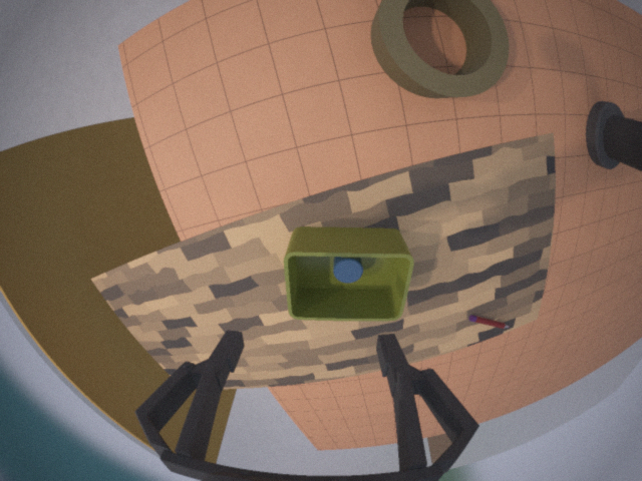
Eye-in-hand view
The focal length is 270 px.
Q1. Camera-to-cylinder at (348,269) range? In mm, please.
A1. about 267mm

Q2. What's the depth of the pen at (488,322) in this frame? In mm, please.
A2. about 321mm

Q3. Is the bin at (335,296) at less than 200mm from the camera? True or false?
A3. false

